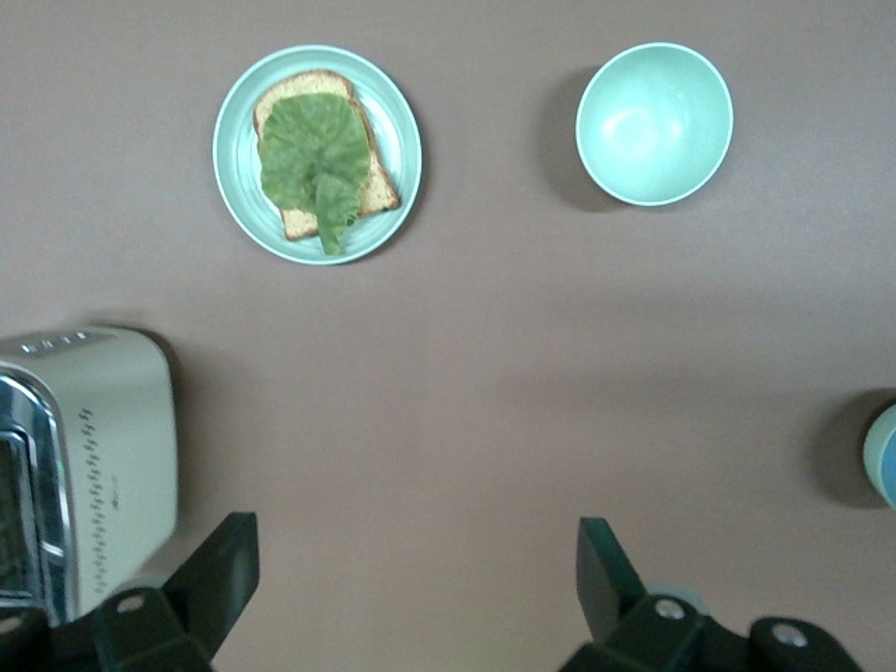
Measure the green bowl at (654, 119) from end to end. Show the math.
Real size ≈ 13.8 cm
Edge pixels: (599, 69), (709, 179)
Size in pixels = sqrt((709 - 599)^2 + (179 - 69)^2) = 156 px
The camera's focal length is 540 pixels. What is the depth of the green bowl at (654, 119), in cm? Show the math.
Distance from the camera = focal length * real size / size in pixels = 540 * 13.8 / 156 = 47.8 cm
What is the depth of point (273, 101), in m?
0.505
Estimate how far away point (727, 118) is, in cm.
47.1
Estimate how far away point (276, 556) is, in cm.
62.1
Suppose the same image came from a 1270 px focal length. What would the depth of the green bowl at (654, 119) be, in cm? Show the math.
Distance from the camera = focal length * real size / size in pixels = 1270 * 13.8 / 156 = 112.3 cm
